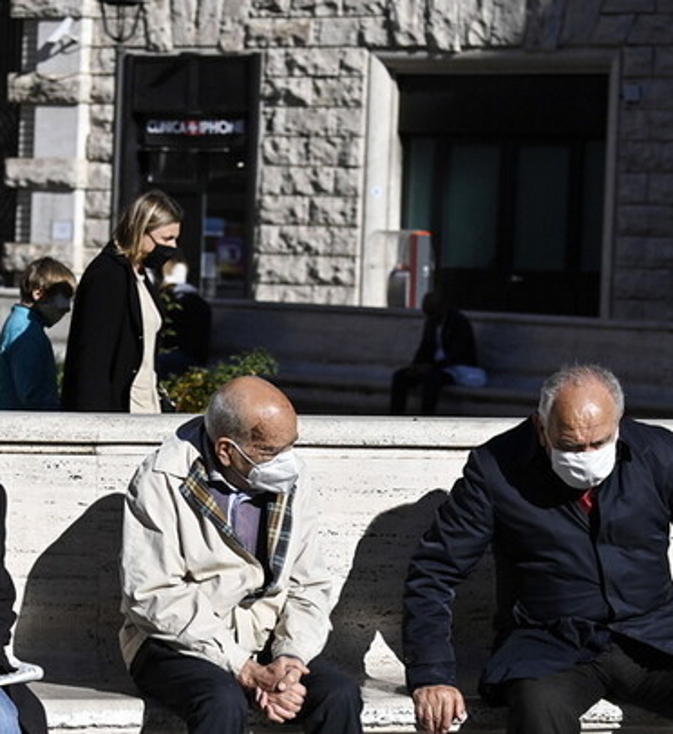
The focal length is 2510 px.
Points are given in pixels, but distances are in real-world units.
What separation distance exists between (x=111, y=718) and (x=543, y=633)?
117 centimetres

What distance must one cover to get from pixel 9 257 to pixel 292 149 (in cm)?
317

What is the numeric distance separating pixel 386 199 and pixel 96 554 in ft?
54.7

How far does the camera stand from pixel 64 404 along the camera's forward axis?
8411mm

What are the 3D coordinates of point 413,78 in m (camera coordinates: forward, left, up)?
(23.29, -0.71, 2.67)

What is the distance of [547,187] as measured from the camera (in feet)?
75.5

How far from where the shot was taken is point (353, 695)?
20.7 feet

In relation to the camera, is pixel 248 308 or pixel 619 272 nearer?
pixel 248 308

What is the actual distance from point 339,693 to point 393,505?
800mm

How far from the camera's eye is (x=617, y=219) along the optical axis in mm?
22236

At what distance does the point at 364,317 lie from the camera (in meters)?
17.0

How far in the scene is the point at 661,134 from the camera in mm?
21986

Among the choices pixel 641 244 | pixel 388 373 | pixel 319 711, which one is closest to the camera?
pixel 319 711

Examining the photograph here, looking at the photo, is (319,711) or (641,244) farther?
(641,244)

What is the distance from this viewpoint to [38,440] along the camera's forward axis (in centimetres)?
675

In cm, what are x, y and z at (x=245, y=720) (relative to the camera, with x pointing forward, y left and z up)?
(630, 23, -89)

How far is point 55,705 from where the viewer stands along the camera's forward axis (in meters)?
6.33

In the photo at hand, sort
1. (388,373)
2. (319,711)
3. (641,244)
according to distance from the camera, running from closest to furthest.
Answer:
(319,711), (388,373), (641,244)

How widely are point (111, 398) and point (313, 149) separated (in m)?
15.1

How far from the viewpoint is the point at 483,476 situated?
6.62 meters

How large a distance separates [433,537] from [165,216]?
2367 mm

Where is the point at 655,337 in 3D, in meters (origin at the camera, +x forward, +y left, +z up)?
(15.22, -1.93, 0.18)
